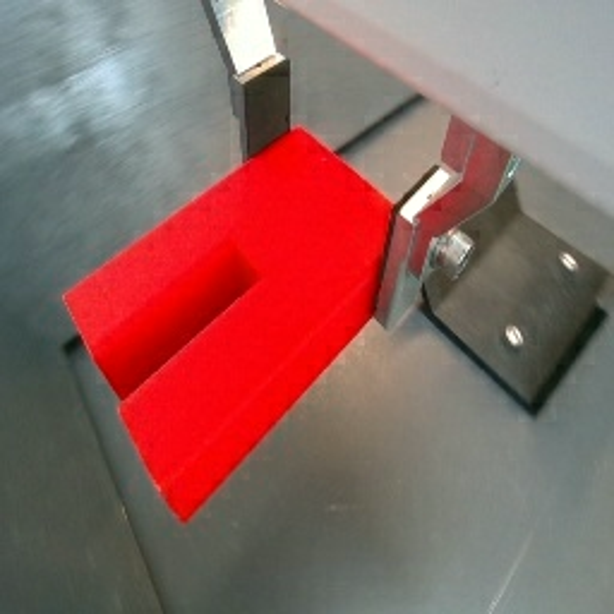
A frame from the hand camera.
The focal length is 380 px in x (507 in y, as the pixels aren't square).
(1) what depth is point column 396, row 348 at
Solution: Roughly 9.9 in from the viewpoint.
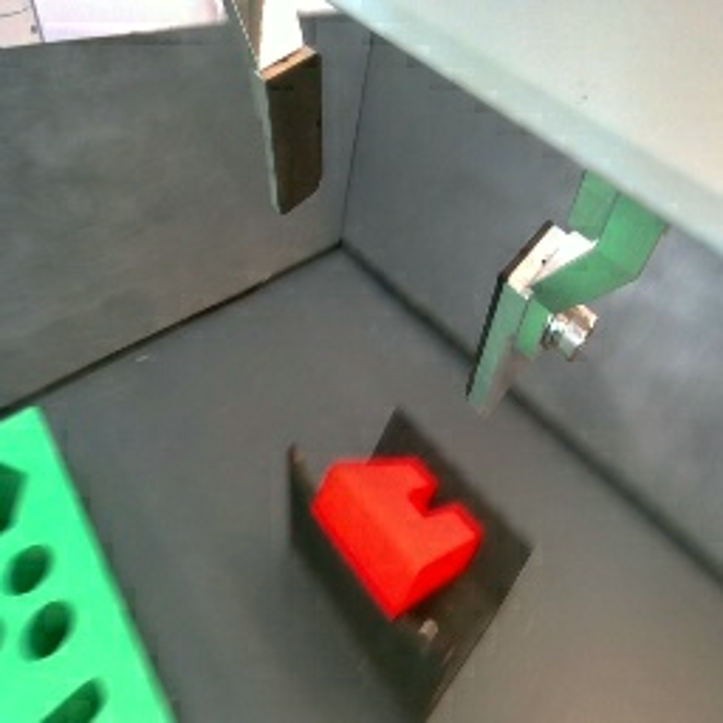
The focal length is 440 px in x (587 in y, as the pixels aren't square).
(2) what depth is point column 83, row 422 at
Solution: Roughly 13.9 in from the viewpoint.
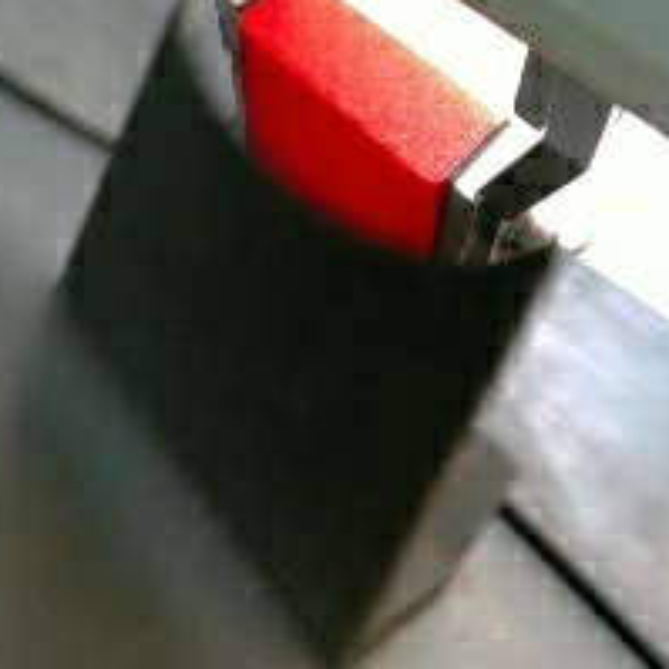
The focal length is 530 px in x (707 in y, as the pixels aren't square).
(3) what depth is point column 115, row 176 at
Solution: Roughly 5.9 in from the viewpoint.
